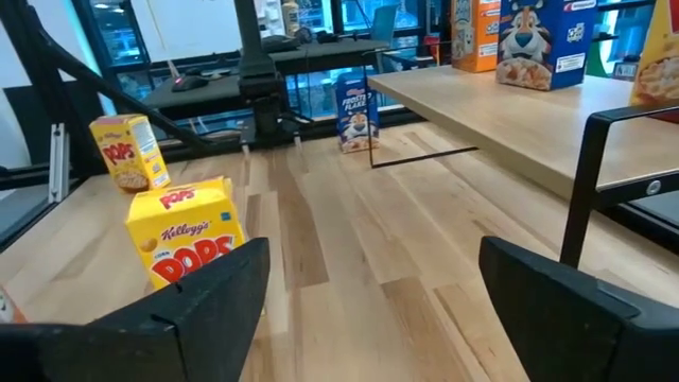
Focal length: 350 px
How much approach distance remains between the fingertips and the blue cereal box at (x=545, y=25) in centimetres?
Approximately 24.0 cm.
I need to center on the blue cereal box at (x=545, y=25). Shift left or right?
Right.
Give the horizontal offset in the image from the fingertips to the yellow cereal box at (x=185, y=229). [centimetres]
Left by 12.8 cm.
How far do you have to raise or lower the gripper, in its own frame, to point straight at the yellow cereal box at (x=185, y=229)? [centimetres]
Down by 5.8 cm.
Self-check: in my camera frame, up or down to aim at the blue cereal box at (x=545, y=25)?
Up.
